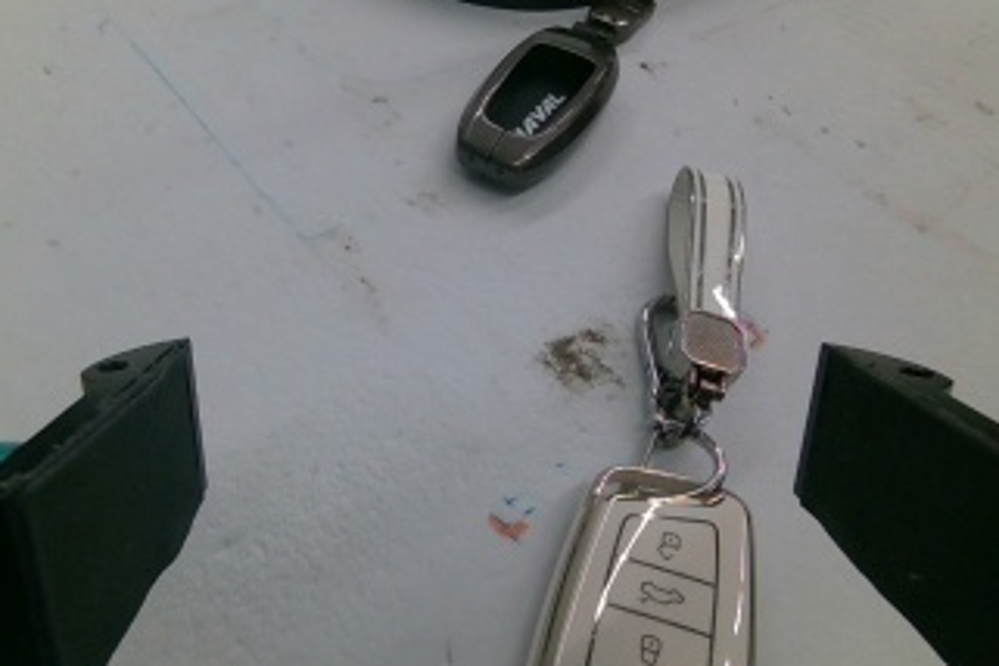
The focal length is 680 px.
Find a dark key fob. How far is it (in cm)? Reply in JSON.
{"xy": [539, 98], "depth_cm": 23.0}
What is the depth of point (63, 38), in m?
0.255
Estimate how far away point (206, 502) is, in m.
0.153
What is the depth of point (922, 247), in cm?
22.8
